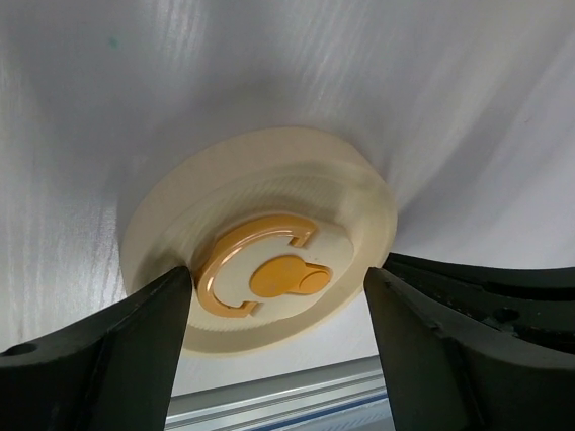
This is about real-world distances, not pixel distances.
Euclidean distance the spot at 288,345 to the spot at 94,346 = 18 cm
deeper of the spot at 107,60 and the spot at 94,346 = the spot at 107,60
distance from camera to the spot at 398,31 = 13 cm
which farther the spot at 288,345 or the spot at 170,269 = the spot at 288,345
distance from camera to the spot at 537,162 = 22 cm
